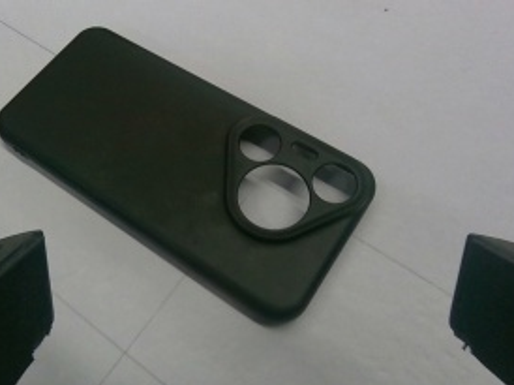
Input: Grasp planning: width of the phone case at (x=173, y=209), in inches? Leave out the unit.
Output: 3.0
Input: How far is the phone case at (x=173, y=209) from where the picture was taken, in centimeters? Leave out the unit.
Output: 16.9
